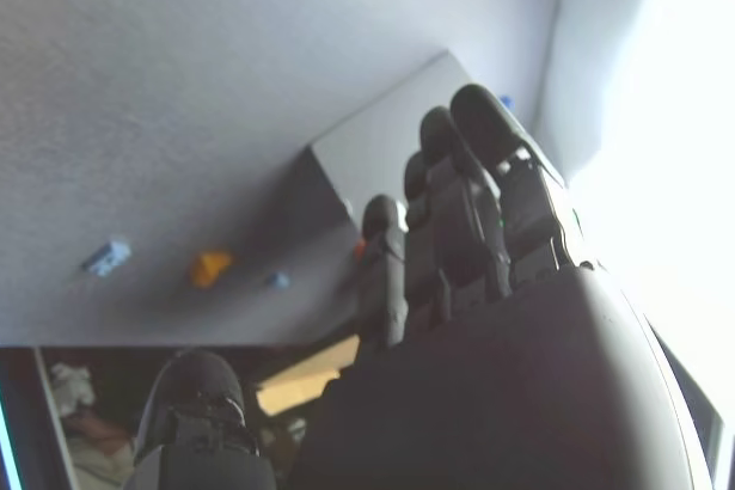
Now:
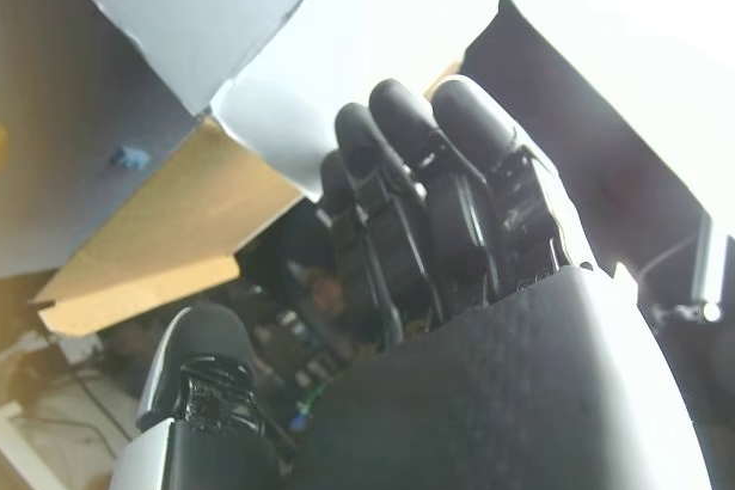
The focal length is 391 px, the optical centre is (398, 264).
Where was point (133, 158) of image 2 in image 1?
[281, 281]
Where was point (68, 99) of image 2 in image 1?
[270, 244]
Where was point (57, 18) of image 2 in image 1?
[295, 206]
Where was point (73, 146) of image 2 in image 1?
[253, 269]
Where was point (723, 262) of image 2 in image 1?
[730, 459]
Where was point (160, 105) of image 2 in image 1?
[314, 252]
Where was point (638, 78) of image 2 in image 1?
[661, 300]
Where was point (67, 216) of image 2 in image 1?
[217, 311]
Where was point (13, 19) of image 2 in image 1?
[275, 205]
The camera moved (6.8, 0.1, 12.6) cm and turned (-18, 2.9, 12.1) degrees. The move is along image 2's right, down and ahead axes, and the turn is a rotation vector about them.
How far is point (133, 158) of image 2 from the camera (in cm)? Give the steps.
Match in image 1: (281, 281)
Lens distortion: small
With the camera's turn undone = (281, 281) rotated by (18, -2.9, -12.1) degrees = (249, 184)
Disparity in x = 249 - 133 = 116 px
Pixels from centre = 249 - 398 = -149 px
Depth = (focal length * move right - pixels from centre * move ahead) / disparity = (391 * 6.8 - (-149) * 12.6) / 116 = (2658.8 - (-1877.4)) / 116 = 4536.2 / 116 = 39.1 cm
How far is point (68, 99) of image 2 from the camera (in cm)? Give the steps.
Match in image 1: (270, 244)
Lens distortion: small
With the camera's turn undone = (270, 244) rotated by (18, -2.9, -12.1) degrees = (225, 147)
Disparity in x = 225 - 68 = 157 px
Pixels from centre = 225 - 398 = -173 px
Depth = (focal length * move right - pixels from centre * move ahead) / disparity = (391 * 6.8 - (-173) * 12.6) / 157 = (2658.8 - (-2179.8)) / 157 = 4838.6 / 157 = 30.8 cm
